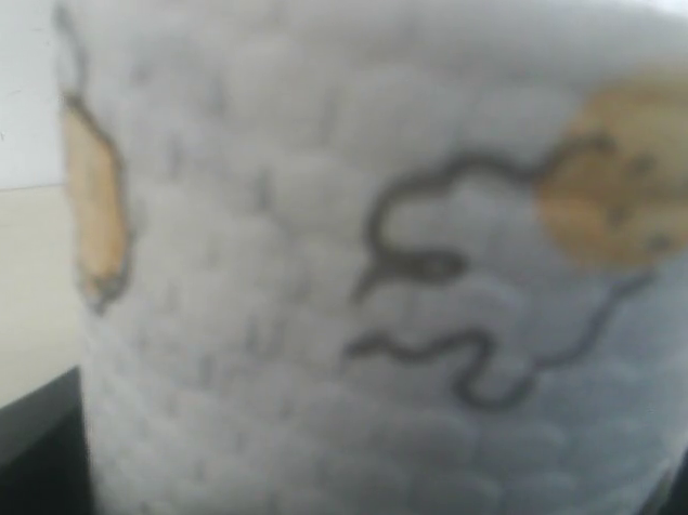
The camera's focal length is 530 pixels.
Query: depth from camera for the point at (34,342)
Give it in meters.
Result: That's 0.317 m.
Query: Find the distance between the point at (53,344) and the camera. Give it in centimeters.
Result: I'd estimate 31.9 cm.
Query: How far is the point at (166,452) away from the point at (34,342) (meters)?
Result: Around 0.304 m.
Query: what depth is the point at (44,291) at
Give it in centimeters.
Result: Around 35.5 cm.
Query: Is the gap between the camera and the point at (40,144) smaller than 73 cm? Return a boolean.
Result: true
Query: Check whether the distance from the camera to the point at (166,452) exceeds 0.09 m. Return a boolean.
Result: false
